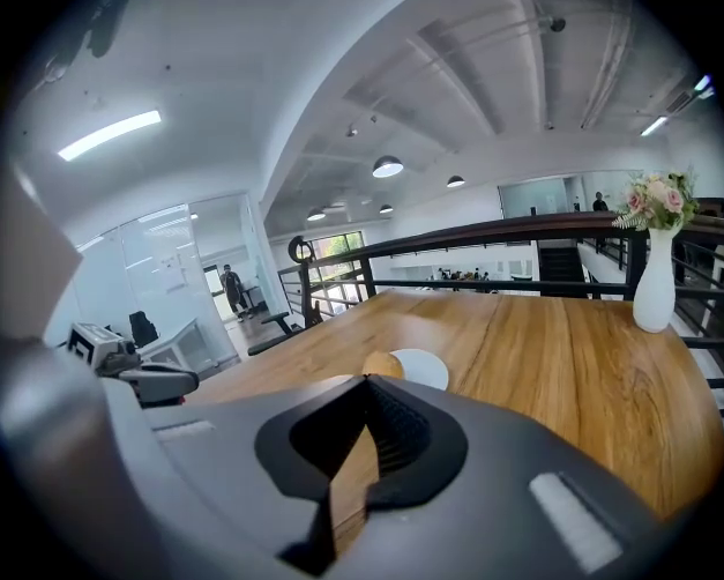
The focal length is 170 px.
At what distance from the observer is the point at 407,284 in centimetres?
90.3

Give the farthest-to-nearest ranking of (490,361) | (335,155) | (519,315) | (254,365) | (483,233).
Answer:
(335,155) > (483,233) > (254,365) > (519,315) > (490,361)

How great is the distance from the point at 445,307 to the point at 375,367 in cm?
35.6

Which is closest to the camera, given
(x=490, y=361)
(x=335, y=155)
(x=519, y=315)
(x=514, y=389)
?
(x=514, y=389)

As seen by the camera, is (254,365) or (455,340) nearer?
(455,340)

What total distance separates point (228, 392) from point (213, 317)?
2.575 meters

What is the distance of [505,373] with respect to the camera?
22.1 cm

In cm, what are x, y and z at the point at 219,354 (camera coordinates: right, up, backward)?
(-216.1, -97.2, -214.8)

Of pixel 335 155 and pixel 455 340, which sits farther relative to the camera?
pixel 335 155

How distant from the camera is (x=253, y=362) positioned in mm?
476

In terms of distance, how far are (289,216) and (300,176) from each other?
138.1 centimetres

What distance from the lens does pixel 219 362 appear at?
2.120 meters

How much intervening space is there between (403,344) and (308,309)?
759mm

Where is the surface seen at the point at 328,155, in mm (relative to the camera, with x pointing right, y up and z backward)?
(-820, 3221, -3528)

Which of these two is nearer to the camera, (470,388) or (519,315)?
(470,388)

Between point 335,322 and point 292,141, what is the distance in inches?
69.55

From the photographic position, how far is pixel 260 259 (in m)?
2.674

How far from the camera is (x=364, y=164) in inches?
170.53

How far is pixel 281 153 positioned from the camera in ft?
4.712

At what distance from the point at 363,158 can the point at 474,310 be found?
5.086 m

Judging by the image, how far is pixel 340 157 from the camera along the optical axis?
3719 mm

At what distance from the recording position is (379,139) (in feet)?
10.972

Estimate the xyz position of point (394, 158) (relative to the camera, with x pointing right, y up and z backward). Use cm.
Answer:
(49.6, 206.0, -232.3)
